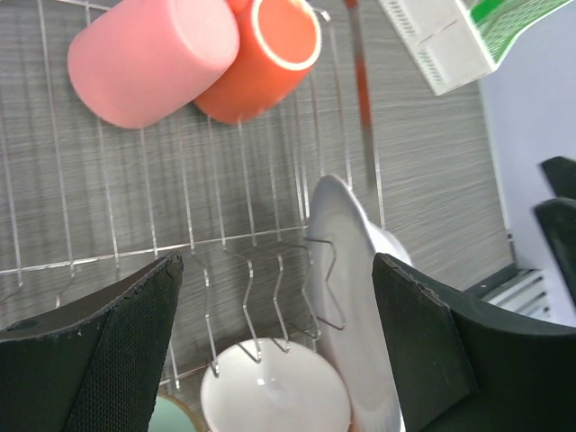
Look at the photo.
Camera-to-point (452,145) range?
54.4 centimeters
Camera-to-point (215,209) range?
33.9 centimeters
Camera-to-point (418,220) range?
49.0 centimeters
